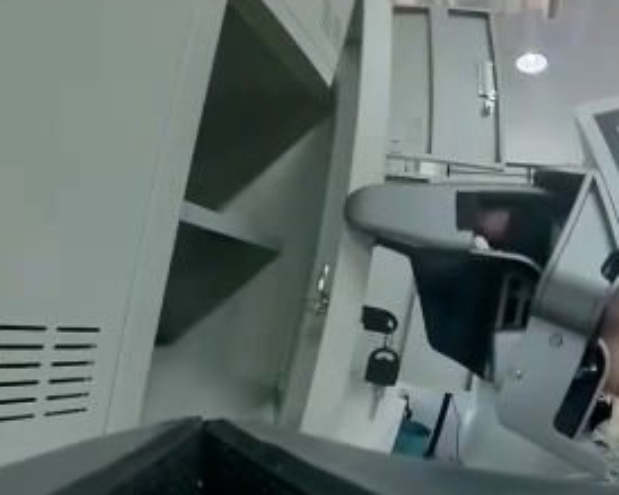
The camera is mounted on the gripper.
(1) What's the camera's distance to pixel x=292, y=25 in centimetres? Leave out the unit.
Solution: 35.6
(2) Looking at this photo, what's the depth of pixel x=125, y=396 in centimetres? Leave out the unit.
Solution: 20.0
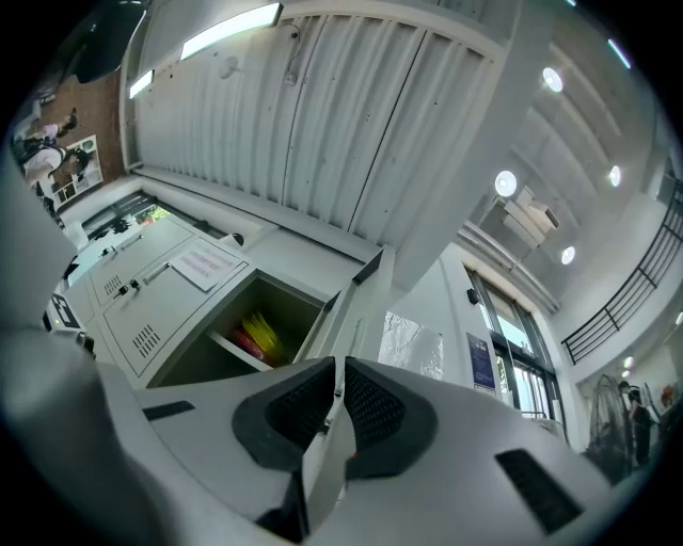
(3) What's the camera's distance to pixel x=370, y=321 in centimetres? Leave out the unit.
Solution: 17.0
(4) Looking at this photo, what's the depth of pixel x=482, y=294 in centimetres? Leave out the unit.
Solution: 244.8
